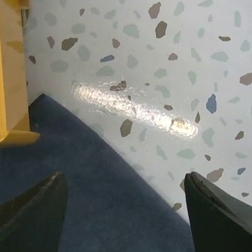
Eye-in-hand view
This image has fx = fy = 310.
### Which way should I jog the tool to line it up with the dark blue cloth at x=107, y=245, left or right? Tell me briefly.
Left for the dark blue cloth at x=107, y=245.

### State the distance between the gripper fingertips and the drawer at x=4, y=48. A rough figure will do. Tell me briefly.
Something like 11 cm.

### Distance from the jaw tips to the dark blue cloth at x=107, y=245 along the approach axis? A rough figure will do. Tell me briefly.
Approx. 4 cm.

